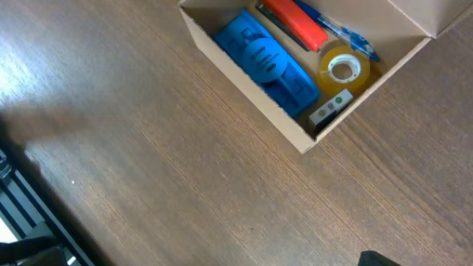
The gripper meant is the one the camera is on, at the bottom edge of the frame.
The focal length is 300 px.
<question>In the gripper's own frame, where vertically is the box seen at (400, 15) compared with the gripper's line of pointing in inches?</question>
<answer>up: 2.8 inches</answer>
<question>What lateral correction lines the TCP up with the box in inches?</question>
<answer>right: 6.5 inches</answer>
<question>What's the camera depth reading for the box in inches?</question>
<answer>10.5 inches</answer>
